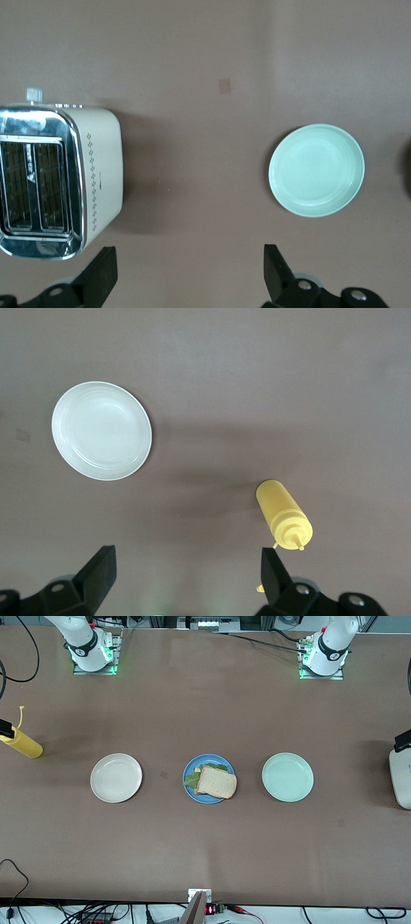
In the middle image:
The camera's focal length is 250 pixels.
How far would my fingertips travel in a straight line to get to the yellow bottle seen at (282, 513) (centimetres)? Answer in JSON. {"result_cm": 27.9}
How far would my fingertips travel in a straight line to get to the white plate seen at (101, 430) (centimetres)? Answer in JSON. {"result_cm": 41.9}
